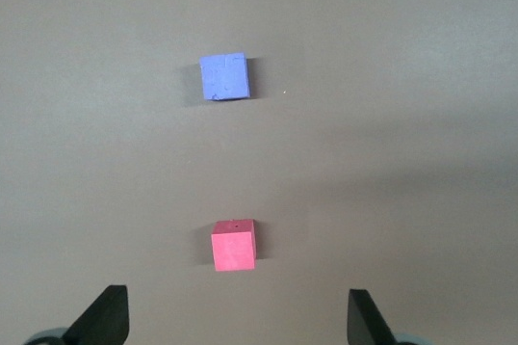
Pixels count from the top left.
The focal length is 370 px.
Please estimate how far the purple-blue cube located at x=225, y=77 lies ahead of the gripper tips along its pointing axis. A rough figure will do. Say it as you would aloud. Fourteen inches.
The red-pink cube located at x=235, y=246: nearer than 8 inches to the end effector's fingertips? True or false? False.
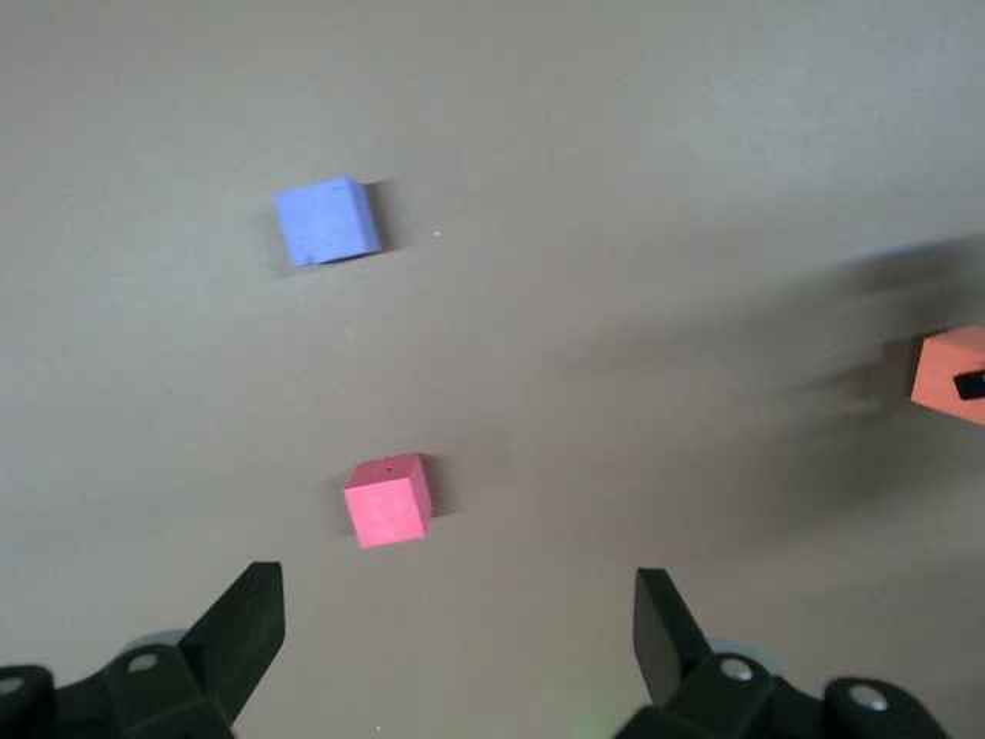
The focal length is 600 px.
Please estimate how far the purple-blue cube located at x=327, y=220 lies ahead of the gripper tips along its pointing axis. A rough figure will do. Say it as you would aloud. Thirteen inches.
The red-pink cube located at x=385, y=501: nearer than 20 inches to the end effector's fingertips? True or false? True.
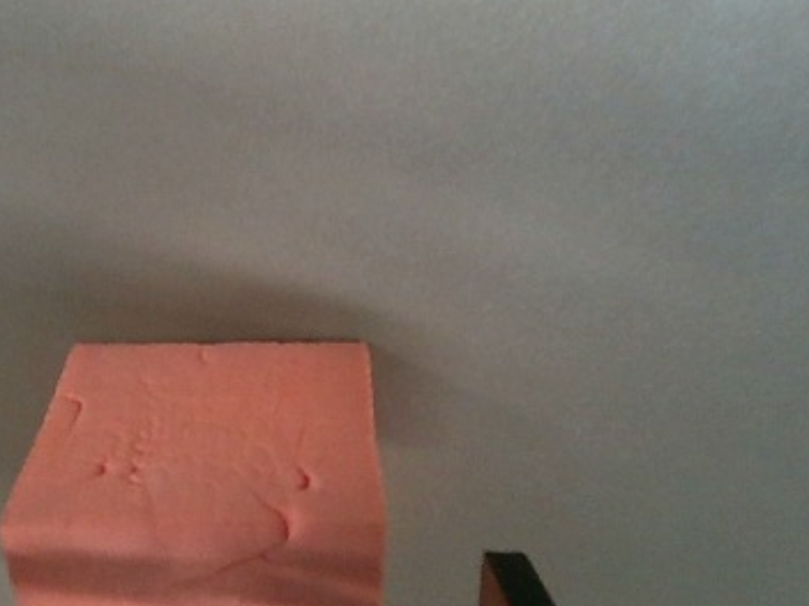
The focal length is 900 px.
The orange block located at x=199, y=565: nearer than 0.57 inches to the end effector's fingertips? True or false? False.
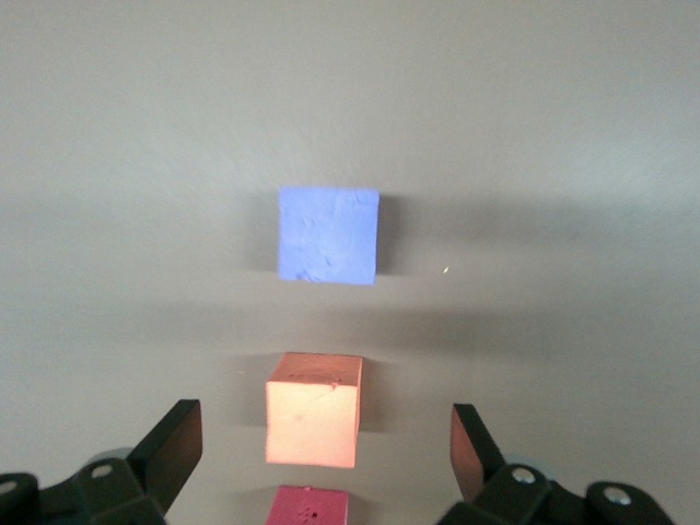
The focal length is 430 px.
The orange block located at x=315, y=407: nearer than 2 inches to the end effector's fingertips? True or false? False.
